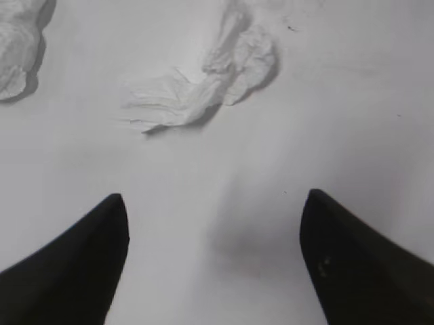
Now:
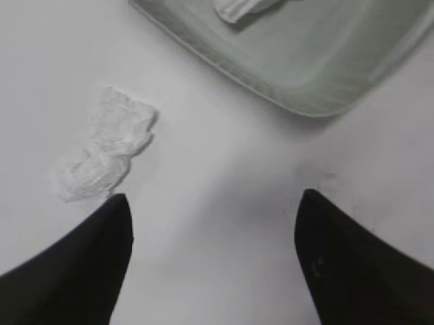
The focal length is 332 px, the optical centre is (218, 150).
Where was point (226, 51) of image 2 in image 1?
out of view
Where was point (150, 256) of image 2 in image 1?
[109, 140]
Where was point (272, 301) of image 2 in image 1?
[271, 154]
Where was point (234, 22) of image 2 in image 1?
out of view
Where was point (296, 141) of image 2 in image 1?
out of view
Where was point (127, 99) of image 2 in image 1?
out of view
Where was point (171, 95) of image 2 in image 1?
out of view
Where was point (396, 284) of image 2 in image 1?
on the gripper
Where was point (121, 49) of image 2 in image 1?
out of view
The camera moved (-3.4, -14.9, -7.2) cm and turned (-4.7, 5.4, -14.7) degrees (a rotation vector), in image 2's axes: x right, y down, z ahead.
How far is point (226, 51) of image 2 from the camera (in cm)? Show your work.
Same point in image 1: out of view, so can't triangulate
Depth by eye ≈ 27.3 cm
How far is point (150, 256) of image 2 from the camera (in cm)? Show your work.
Same point in image 1: (109, 140)
Lens distortion: small
With the camera's turn undone = (109, 140) rotated by (4.7, -5.4, 14.7) degrees = (82, 79)
Parallax in y = 79 - 256 = -177 px
Pixels from centre = 79 - 150 = -71 px
Depth = (focal length * move down - pixels from centre * move ahead) / parallax = (332 * (-14.9) - (-71) * (-7.2)) / (-177) = (-4946.8 - 511.2) / (-177) = -5458 / (-177) = 30.8 cm
